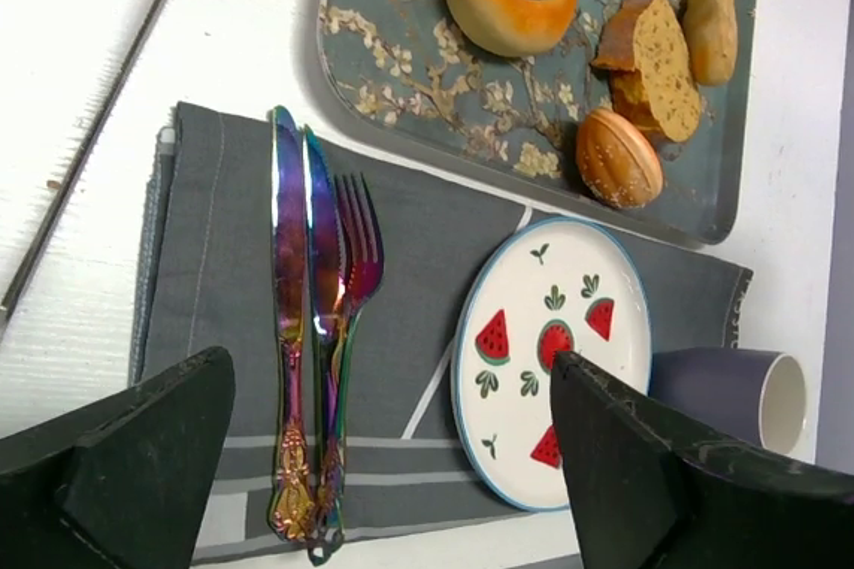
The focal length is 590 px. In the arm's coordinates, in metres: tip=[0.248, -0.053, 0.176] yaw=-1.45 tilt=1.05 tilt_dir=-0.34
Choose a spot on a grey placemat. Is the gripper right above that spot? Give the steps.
Grey placemat: at (206, 294)
Spot straight below the gripper: (195, 334)
Gap right in the picture: about 0.005 m
Gap up in the picture: about 0.019 m
Picture right, in the arm's axes = (cos(yaw), sin(yaw)) = (cos(-1.45), sin(-1.45)) = (0.121, -0.993)
Picture up, in the arm's axes = (-sin(yaw), cos(yaw)) = (0.993, 0.121)
Move = gap right * picture right + gap up * picture up = 0.005 * (0.121, -0.993) + 0.019 * (0.993, 0.121) = (0.019, -0.003) m
Goal = tip + move = (0.248, -0.053) + (0.019, -0.003) = (0.267, -0.056) m
Length of the move = sqrt(0.019^2 + (-0.003)^2) = 0.019 m
Lined up (within 0.02 m)? 0.019 < 0.02, so yes
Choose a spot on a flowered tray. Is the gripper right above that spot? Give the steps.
Flowered tray: at (402, 67)
Spot straight below the gripper: (195, 334)
Gap right in the picture: about 0.117 m
Gap up in the picture: about 0.152 m
Picture right, in the arm's axes = (cos(yaw), sin(yaw)) = (cos(-1.45), sin(-1.45)) = (0.121, -0.993)
Picture up, in the arm's axes = (-sin(yaw), cos(yaw)) = (0.993, 0.121)
Move = gap right * picture right + gap up * picture up = 0.117 * (0.121, -0.993) + 0.152 * (0.993, 0.121) = (0.165, -0.098) m
Goal = tip + move = (0.248, -0.053) + (0.165, -0.098) = (0.413, -0.151) m
Length of the move = sqrt(0.165^2 + (-0.098)^2) = 0.192 m
Lined up (within 0.02 m)? 0.192 >= 0.02, so no
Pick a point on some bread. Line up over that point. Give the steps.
Bread: at (645, 53)
Spot straight below the gripper: (195, 334)
Gap right in the picture: about 0.318 m
Gap up in the picture: about 0.201 m
Picture right, in the arm's axes = (cos(yaw), sin(yaw)) = (cos(-1.45), sin(-1.45)) = (0.121, -0.993)
Picture up, in the arm's axes = (-sin(yaw), cos(yaw)) = (0.993, 0.121)
Move = gap right * picture right + gap up * picture up = 0.318 * (0.121, -0.993) + 0.201 * (0.993, 0.121) = (0.238, -0.291) m
Goal = tip + move = (0.248, -0.053) + (0.238, -0.291) = (0.486, -0.344) m
Length of the move = sqrt(0.238^2 + (-0.291)^2) = 0.376 m
Lined up to begin with (within 0.02 m)? 0.376 >= 0.02, so no
